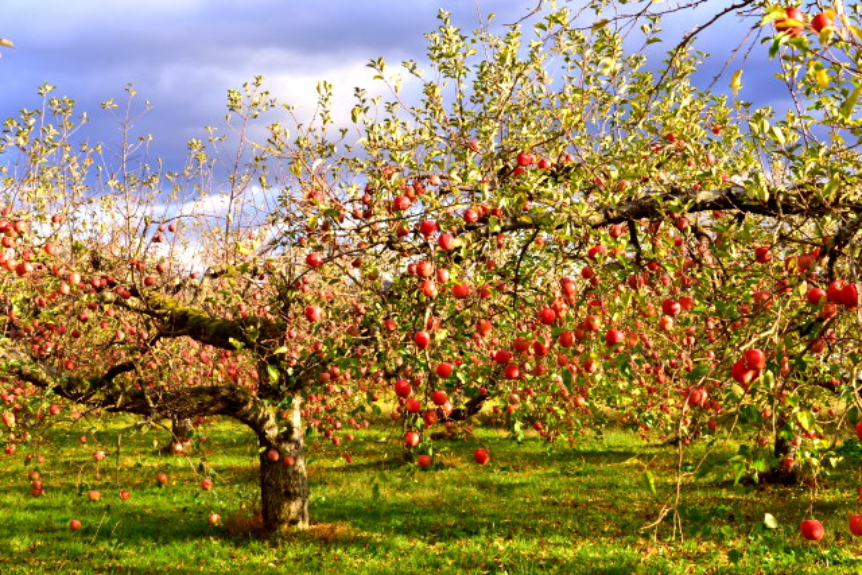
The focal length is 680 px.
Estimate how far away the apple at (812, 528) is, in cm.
352.7
